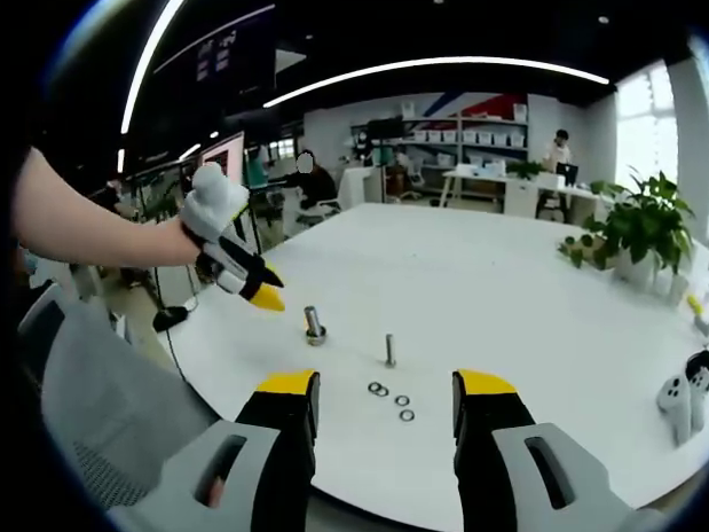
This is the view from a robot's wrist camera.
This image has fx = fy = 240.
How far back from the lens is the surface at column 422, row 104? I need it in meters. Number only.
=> 4.53
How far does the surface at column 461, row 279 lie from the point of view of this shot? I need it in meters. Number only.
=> 0.52
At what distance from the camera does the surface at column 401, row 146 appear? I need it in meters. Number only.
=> 5.12
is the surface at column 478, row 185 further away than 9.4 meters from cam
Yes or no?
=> No
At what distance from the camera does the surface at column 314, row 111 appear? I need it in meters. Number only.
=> 5.70
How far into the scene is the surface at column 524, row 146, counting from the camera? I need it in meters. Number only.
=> 3.62
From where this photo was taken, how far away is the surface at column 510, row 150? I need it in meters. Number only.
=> 3.84
